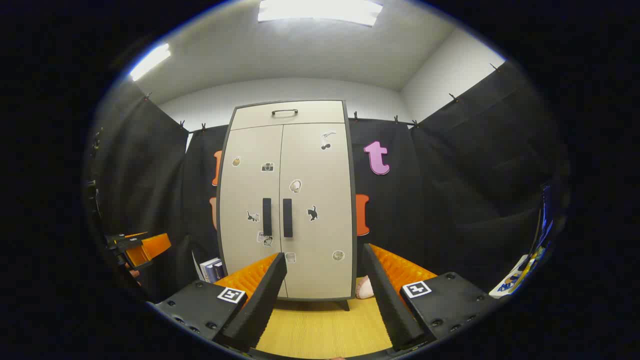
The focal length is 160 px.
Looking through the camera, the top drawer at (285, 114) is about six hundred fifty-four millimetres away.
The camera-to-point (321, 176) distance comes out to five hundred eighty-five millimetres.
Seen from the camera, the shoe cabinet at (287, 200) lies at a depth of five hundred thirty-nine millimetres.
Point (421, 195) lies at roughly one thousand seventy-seven millimetres from the camera.
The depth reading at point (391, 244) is one thousand twelve millimetres.
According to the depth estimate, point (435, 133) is nine hundred ninety-six millimetres from the camera.
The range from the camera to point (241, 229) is five hundred thirty-eight millimetres.
